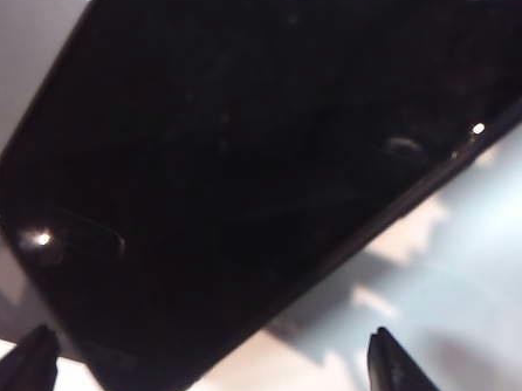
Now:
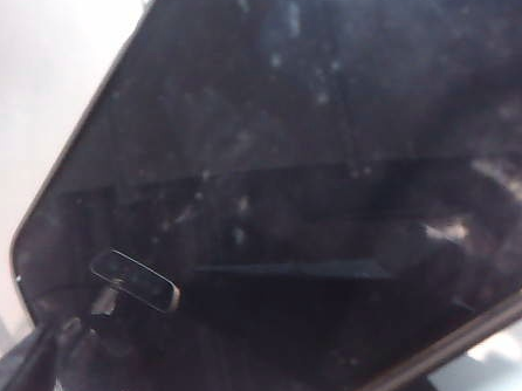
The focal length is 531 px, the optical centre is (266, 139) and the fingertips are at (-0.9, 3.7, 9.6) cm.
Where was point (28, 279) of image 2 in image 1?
[9, 215]
